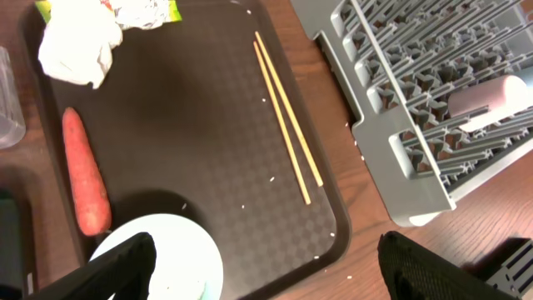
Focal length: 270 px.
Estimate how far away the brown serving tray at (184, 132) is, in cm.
32.1
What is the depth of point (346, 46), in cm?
37.6
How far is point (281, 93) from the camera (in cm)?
38.6
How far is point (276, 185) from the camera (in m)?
0.354
